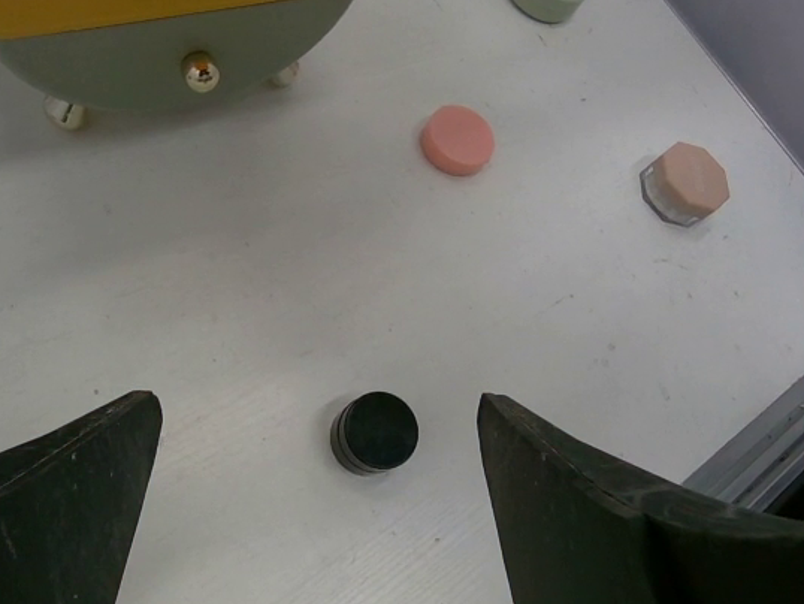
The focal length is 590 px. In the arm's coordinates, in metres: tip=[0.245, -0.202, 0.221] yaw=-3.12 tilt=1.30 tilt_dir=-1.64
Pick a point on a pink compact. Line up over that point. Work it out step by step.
Pink compact: pixel (456, 139)
Going straight down, the gripper lands at: (226, 504)
Offset right in the image ~ 0.150 m
Offset up in the image ~ 0.270 m
Image right, in the arm's axes = (cos(yaw), sin(yaw)) = (cos(-3.12), sin(-3.12)) = (-1.000, -0.022)
Image up, in the arm's axes = (-sin(yaw), cos(yaw)) = (0.022, -1.000)
Move = offset right * image right + offset up * image up = 0.150 * (-1.000, -0.022) + 0.270 * (0.022, -1.000) = (-0.144, -0.273) m
Target = tip + move = (0.245, -0.202) + (-0.144, -0.273) = (0.101, -0.475) m
Distance to move = sqrt((-0.144)**2 + (-0.273)**2) = 0.309 m
Lined up to begin with (within 0.02 m)? 0.309 >= 0.02, so no
